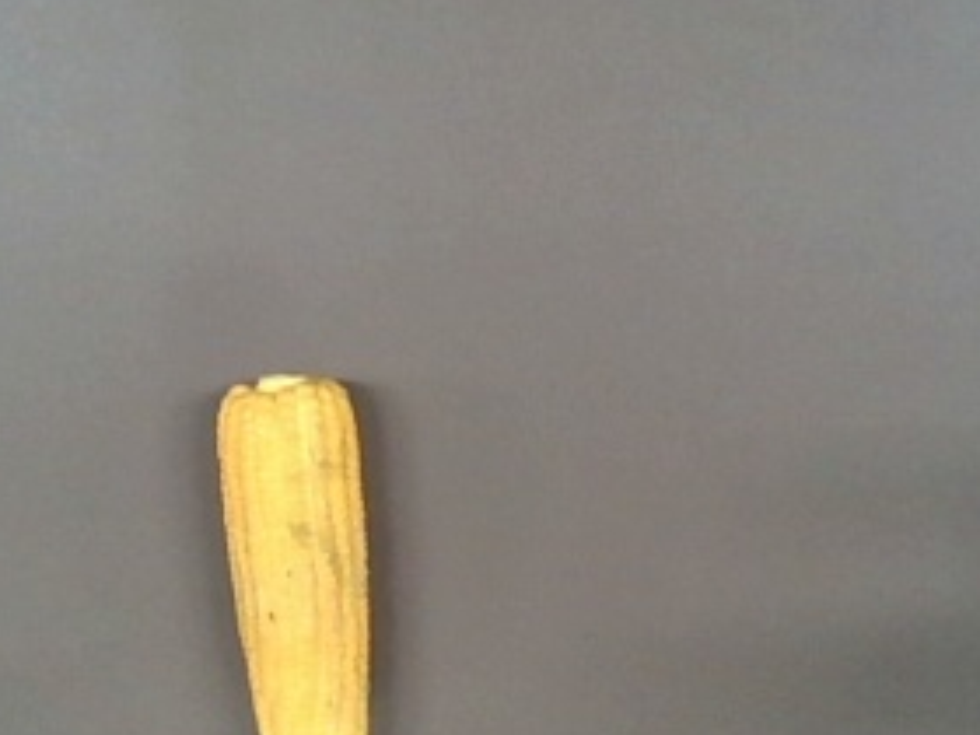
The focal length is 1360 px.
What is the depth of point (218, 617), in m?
0.53
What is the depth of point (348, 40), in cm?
50.3
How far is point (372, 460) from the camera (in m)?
0.52
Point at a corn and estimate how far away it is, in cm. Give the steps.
Pixel: (295, 509)
Endpoints: (235, 587), (365, 576)
Apparent size = √((365 − 235)² + (587 − 576)²) = 130 px
Real size ≈ 4.7 cm
Distance from the camera = focal length × real size / apparent size = 1360 × 4.7 / 130 = 49.2 cm
